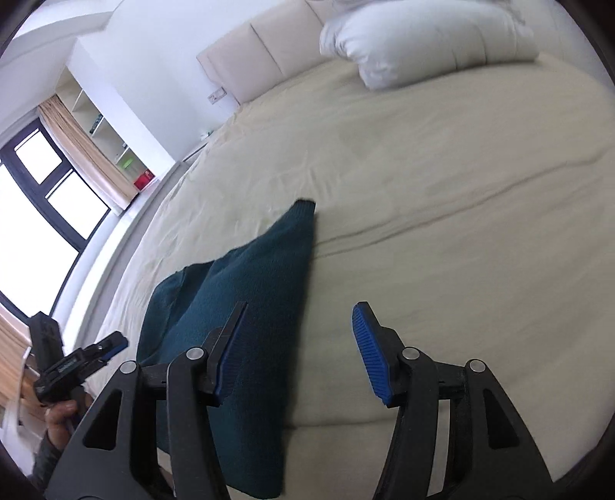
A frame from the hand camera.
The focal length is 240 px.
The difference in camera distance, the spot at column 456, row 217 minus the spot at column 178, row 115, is -147 centimeters.
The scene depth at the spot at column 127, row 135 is 156 centimeters.
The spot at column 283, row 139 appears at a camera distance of 61 centimeters.
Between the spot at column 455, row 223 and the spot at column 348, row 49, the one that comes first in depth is the spot at column 455, row 223.
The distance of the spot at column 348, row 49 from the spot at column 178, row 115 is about 191 centimeters.
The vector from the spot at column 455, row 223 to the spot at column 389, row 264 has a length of 9 centimeters.
